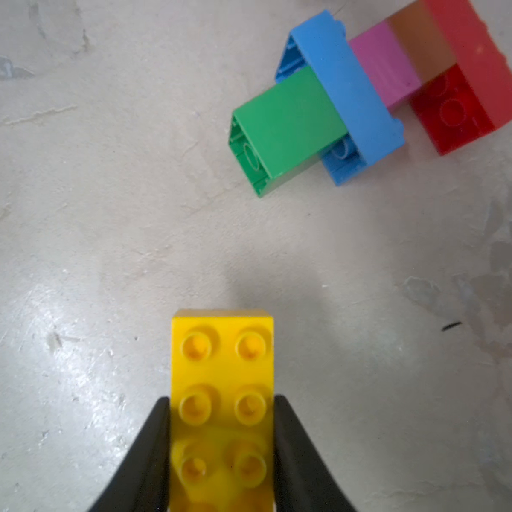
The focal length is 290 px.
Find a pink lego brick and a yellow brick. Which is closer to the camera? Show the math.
Pink lego brick: pixel (382, 57), depth ≈ 12.4 cm
Yellow brick: pixel (220, 342), depth ≈ 8.7 cm
Comparison: 8.7 < 12.4
Closer to the camera: yellow brick
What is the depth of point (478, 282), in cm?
15.4
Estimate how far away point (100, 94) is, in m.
0.149
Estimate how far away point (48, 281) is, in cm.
14.3
